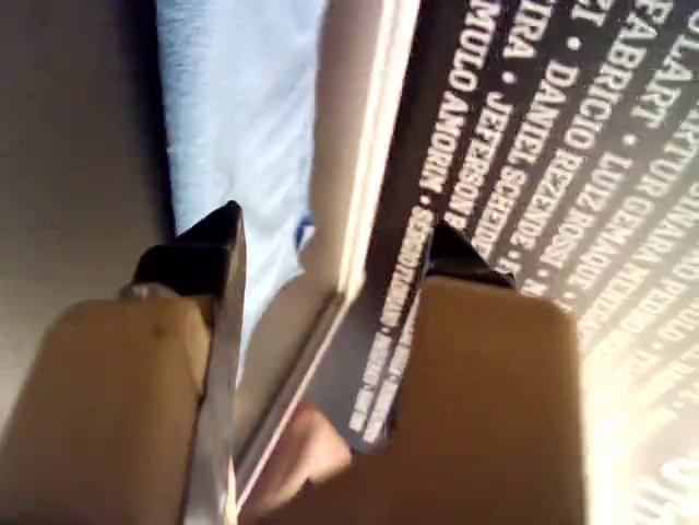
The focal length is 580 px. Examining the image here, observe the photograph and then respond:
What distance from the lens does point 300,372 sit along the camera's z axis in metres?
0.772
